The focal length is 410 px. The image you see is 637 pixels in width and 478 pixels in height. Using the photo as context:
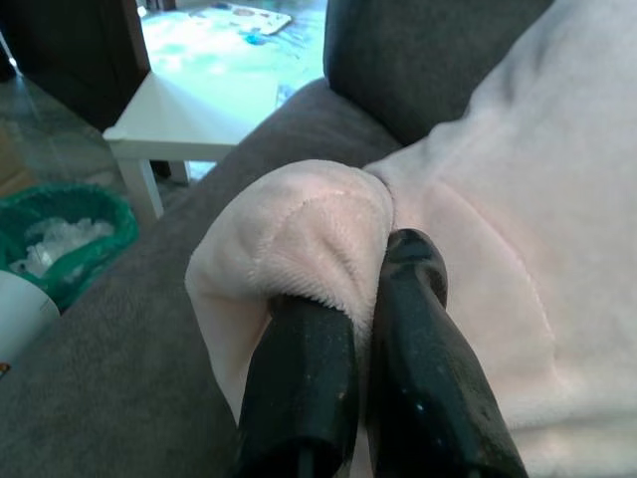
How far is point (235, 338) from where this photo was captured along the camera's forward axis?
0.298 feet

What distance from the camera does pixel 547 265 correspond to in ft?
0.360

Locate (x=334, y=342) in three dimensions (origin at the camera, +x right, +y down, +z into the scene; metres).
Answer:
(0.002, 0.015, 0.058)

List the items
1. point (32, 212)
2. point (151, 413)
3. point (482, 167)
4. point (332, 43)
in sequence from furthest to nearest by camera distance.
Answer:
1. point (32, 212)
2. point (332, 43)
3. point (151, 413)
4. point (482, 167)

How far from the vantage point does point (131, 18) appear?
93.8cm

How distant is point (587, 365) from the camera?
96 millimetres

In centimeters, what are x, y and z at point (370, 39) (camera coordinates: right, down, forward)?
(5.9, -24.6, 50.5)

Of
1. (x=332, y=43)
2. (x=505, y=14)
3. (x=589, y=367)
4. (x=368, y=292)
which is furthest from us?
(x=332, y=43)

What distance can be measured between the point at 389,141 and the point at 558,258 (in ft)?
1.452

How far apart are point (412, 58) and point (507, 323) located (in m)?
0.461

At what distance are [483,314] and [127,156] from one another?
898mm

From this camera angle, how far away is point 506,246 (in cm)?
11.2

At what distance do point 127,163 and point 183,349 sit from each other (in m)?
0.723

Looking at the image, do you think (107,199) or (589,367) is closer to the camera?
(589,367)

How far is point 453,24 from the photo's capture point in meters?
0.471

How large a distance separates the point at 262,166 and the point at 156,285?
18.2 cm

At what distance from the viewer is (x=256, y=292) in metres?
0.070

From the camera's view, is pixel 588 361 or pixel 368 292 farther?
pixel 588 361

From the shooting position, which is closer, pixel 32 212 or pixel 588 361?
pixel 588 361

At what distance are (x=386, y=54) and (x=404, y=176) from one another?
1.411ft

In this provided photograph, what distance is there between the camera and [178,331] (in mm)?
275

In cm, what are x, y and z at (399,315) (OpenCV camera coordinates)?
(1.2, 1.2, 6.3)

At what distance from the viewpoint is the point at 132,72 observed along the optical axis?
1028mm
